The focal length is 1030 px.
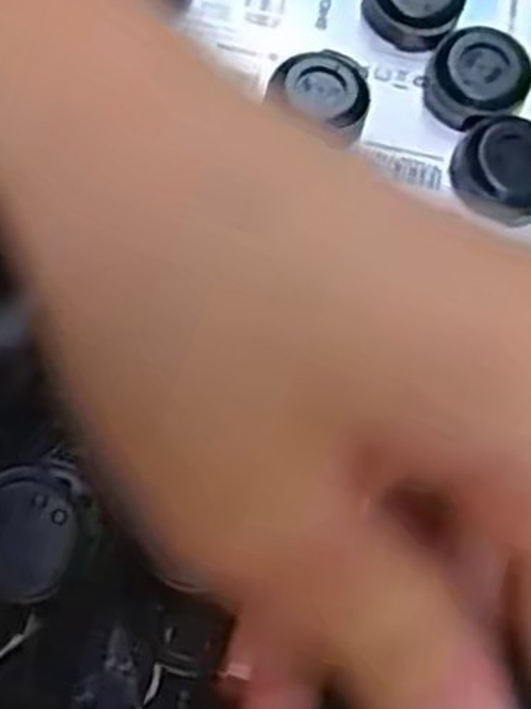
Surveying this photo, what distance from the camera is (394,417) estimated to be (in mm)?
109

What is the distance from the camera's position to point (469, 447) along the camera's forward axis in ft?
0.36

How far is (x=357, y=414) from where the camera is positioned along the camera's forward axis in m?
0.11

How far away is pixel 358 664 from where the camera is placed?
126 mm

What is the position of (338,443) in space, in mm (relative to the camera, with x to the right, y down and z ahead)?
(7, 9, 109)

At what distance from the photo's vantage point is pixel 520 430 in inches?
4.29

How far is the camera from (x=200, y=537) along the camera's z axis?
0.377 ft

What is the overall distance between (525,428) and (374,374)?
0.053 ft

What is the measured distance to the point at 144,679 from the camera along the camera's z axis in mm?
252

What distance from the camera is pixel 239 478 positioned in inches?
4.39

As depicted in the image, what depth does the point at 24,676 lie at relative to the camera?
0.25 metres

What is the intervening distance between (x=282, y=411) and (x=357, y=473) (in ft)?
0.03

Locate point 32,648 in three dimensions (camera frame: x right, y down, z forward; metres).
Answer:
(-0.057, 0.070, 0.251)

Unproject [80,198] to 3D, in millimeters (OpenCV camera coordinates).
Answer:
(-22, -18, 118)
